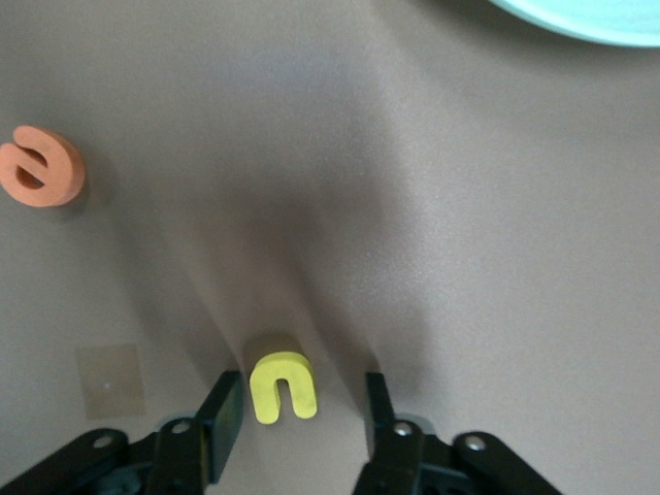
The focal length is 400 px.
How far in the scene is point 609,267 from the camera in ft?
0.500

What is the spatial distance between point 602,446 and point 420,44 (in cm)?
17.5

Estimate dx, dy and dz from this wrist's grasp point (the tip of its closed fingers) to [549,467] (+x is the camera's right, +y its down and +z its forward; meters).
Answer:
(0.101, 0.031, 0.000)

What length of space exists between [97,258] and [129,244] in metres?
0.013

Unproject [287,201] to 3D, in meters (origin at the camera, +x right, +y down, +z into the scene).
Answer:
(-0.017, -0.017, 0.146)

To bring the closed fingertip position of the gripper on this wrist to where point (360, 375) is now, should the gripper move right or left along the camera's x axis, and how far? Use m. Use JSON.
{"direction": "right", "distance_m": 0.022}

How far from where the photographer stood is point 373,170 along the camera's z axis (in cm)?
14.5

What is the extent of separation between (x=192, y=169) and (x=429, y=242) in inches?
3.57

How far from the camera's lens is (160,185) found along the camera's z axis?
14.4 centimetres

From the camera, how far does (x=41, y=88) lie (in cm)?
13.8

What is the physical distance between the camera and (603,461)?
16.4cm

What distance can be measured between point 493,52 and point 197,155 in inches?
4.38

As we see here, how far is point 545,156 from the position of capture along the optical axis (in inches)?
5.74

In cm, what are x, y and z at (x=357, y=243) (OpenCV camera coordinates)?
(0.9, -0.2, 14.9)

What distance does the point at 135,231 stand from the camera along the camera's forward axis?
5.75 inches

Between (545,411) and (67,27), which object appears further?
(545,411)

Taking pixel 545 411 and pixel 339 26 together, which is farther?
pixel 545 411

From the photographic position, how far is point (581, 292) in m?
0.154

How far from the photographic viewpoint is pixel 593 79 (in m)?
0.142

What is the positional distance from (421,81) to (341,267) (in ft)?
0.238

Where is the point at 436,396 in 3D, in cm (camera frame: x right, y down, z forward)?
(4.1, 5.9, 15.8)

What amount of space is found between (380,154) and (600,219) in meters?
0.088

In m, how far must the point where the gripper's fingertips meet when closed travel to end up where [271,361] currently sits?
0.027

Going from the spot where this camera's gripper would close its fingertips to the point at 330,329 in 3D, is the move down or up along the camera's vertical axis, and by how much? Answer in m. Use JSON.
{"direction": "up", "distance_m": 0.029}
